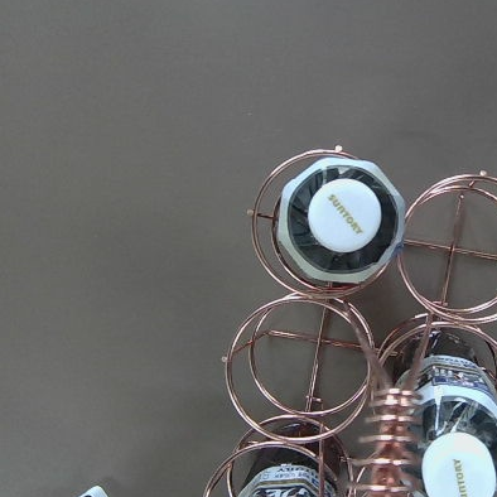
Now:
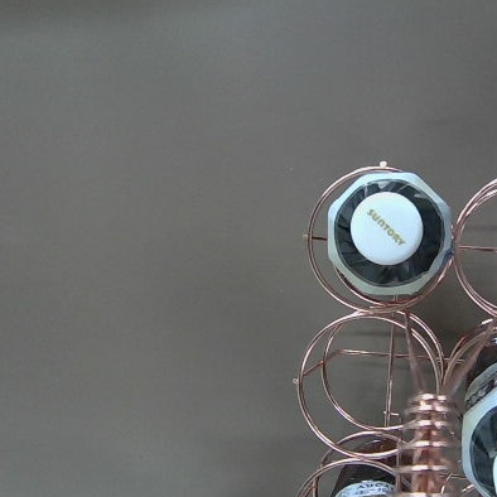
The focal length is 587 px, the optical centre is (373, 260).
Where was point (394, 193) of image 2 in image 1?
moved
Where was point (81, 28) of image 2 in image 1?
out of view
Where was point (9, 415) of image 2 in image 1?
out of view
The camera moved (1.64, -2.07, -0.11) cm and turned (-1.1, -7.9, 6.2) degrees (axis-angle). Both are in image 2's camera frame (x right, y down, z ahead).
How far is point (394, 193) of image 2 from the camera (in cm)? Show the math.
In image 1: it moved, so can't triangulate
Estimated depth ≈ 27.3 cm
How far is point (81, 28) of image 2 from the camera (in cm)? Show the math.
In image 1: out of view, so can't triangulate
Estimated depth ≈ 48.0 cm
